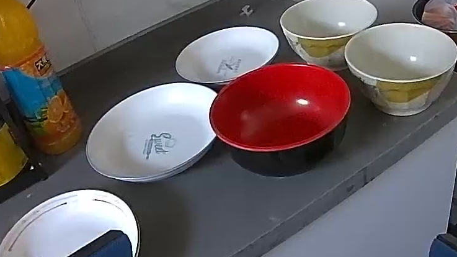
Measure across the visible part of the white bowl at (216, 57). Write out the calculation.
Physical size ≈ 17.4 cm
Edges: (180, 75), (272, 32)
Apparent size = √((272 - 180)² + (75 - 32)²) = 102 px
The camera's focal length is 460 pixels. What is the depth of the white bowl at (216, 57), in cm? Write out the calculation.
Depth = focal length · physical size / apparent size = 460 · 17.4 / 102 = 78.5 cm
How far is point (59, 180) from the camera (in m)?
0.619
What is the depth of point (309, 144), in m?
0.484
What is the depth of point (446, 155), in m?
0.690
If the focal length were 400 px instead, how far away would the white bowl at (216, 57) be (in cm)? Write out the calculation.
Depth = focal length · physical size / apparent size = 400 · 17.4 / 102 = 68.2 cm
